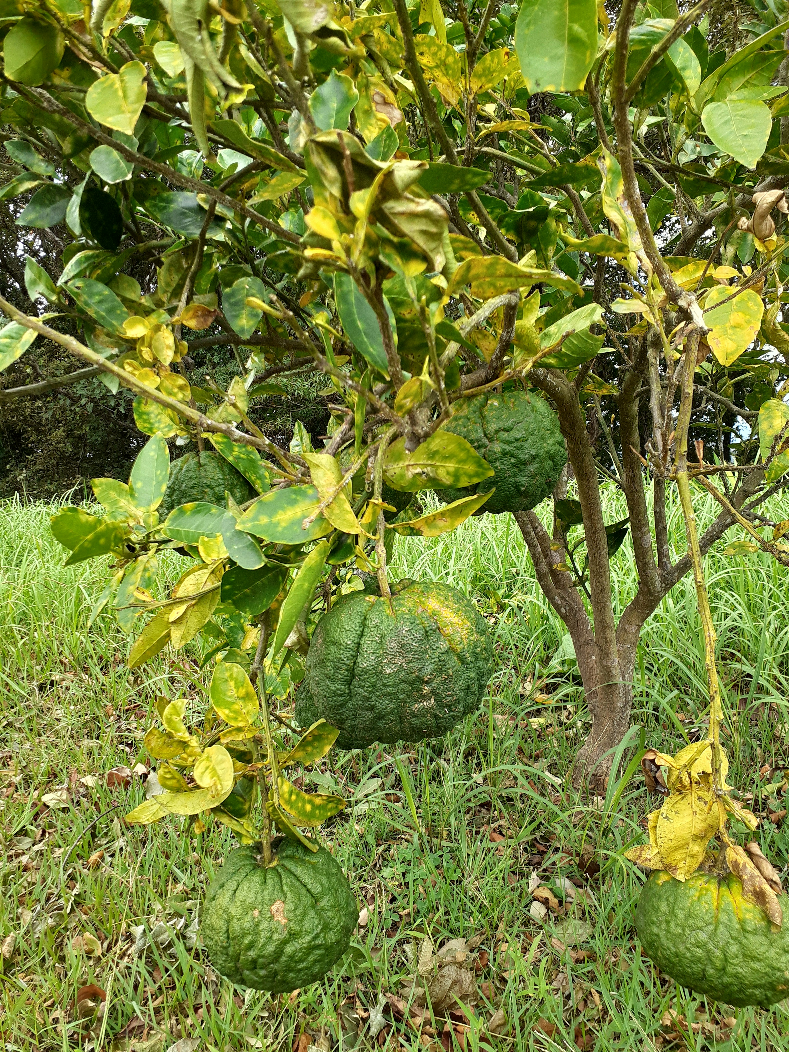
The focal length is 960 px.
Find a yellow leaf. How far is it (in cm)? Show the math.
Location: (686, 830)
Endpoints: (672, 875), (699, 788)
Span in pixels = √((699 − 672)² + (875 − 788)²) = 91 px
True span ≈ 5.4 cm
Distance = focal length × true span / span in pixels = 960 × 5.4 / 91 = 57.0 cm
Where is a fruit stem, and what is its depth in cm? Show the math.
Location: (698, 559)
Endpoints: (688, 338), (720, 792)
Span in pixels = √((720 − 688)² + (792 − 338)²) = 455 px
True span ≈ 26.8 cm
Distance = focal length × true span / span in pixels = 960 × 26.8 / 455 = 56.5 cm
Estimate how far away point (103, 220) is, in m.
0.789
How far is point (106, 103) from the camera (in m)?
0.595
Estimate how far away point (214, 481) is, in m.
0.762
